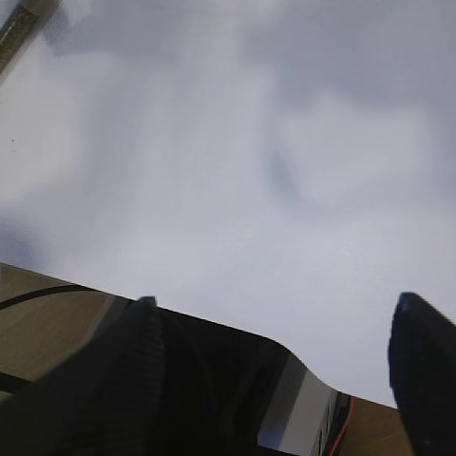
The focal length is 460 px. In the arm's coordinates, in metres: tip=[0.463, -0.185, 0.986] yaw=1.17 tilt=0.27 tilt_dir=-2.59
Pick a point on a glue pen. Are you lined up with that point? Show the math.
Glue pen: at (7, 42)
Spot straight below the gripper: (332, 170)
Gap right in the image ≈ -0.226 m
Gap up in the image ≈ 0.081 m
Image right, in the arm's axes = (cos(yaw), sin(yaw)) = (cos(1.17), sin(1.17)) = (0.390, 0.921)
Image up, in the arm's axes = (-sin(yaw), cos(yaw)) = (-0.921, 0.390)
Move = gap right × image right + gap up × image up = -0.226 × (0.390, 0.921) + 0.081 × (-0.921, 0.390) = (-0.163, -0.177) m
Target = tip + move = (0.463, -0.185) + (-0.163, -0.177) = (0.300, -0.362) m
Length of the move = √((-0.163)² + (-0.177)²) = 0.241 m
Lined up (within 0.02 m)? 0.241 ≥ 0.02, so no
